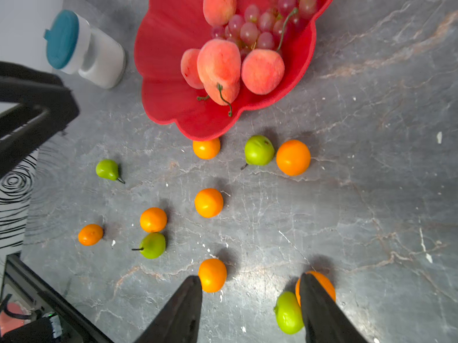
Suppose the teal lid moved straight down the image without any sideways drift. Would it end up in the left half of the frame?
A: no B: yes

B

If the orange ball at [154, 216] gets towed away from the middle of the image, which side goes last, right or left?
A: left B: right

B

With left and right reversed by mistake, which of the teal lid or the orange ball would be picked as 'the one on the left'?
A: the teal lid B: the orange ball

B

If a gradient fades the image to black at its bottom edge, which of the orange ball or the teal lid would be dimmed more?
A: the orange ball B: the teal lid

A

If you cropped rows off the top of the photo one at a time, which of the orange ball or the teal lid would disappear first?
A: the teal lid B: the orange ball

A

